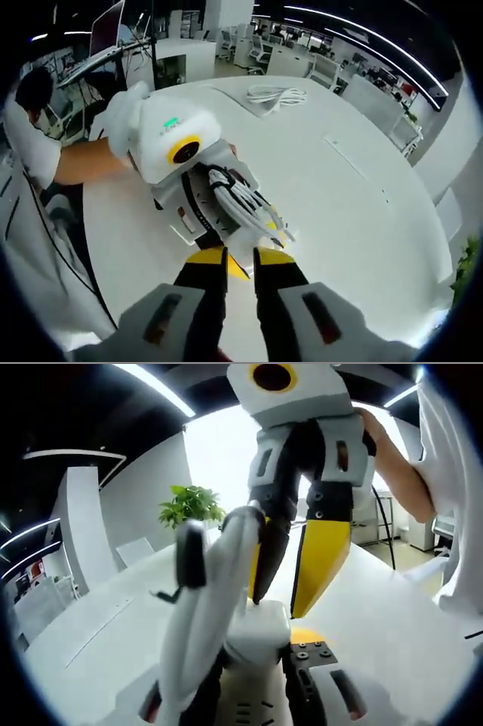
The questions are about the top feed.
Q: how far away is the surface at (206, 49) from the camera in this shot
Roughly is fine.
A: About 57 inches
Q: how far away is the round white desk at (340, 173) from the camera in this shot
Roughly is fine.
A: About 12 inches
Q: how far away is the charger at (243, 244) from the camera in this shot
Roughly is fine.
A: About 5 inches
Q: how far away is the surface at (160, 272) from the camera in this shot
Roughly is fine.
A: About 6 inches
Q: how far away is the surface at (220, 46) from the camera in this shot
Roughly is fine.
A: About 120 inches
